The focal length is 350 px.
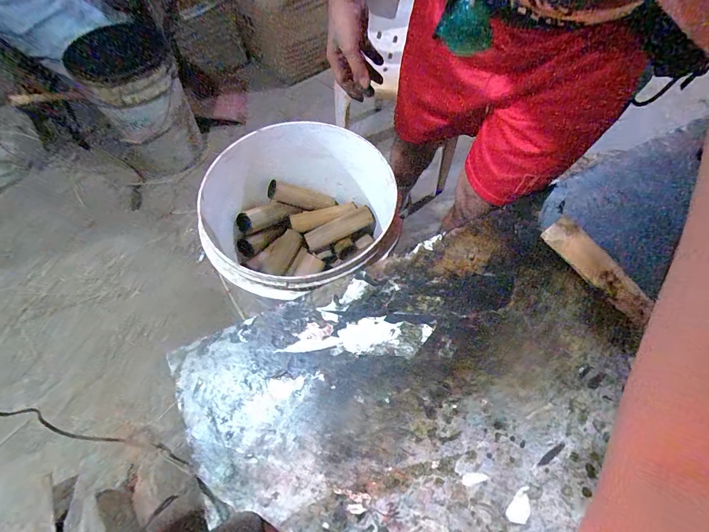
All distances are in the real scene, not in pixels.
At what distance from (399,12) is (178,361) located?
1.11m

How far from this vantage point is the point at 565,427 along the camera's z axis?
470 mm

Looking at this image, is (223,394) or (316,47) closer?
(223,394)

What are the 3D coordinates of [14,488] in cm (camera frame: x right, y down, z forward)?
(-63.4, 41.6, 66.0)

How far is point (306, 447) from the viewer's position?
45.9 centimetres

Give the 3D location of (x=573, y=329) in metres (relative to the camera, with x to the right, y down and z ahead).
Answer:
(0.324, 0.094, 0.524)

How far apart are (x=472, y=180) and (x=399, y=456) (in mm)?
468

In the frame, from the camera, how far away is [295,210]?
905 mm

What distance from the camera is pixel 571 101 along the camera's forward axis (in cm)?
48.3

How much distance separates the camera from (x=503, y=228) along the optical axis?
59.5 centimetres

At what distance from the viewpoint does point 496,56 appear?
48.6 cm

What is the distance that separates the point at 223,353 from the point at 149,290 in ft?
2.27

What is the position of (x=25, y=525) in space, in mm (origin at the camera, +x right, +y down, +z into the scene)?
(-565, 445, 607)

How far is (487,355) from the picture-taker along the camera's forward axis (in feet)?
1.67

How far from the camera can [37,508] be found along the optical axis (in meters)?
0.63

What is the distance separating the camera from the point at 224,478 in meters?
0.44

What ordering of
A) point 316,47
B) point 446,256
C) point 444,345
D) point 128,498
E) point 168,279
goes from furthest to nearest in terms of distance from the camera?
1. point 316,47
2. point 168,279
3. point 128,498
4. point 446,256
5. point 444,345

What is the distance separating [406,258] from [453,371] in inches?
7.37

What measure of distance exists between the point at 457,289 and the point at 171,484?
673 millimetres

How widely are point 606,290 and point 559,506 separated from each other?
11.68 inches

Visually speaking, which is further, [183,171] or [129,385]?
[183,171]

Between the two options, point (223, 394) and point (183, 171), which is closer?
point (223, 394)

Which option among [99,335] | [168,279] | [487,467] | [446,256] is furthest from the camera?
[168,279]
